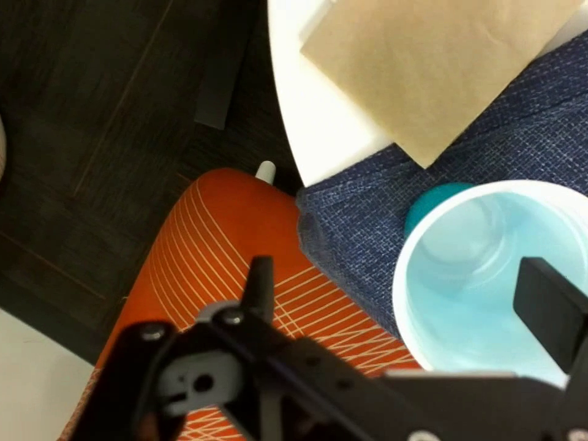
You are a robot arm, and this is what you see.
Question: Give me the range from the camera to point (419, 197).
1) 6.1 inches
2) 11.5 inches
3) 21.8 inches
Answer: 2)

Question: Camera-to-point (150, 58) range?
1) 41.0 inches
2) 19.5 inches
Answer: 1)

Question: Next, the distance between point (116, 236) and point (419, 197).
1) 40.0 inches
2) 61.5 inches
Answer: 1)

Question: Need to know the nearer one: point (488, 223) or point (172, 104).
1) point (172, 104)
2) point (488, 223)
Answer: 2)

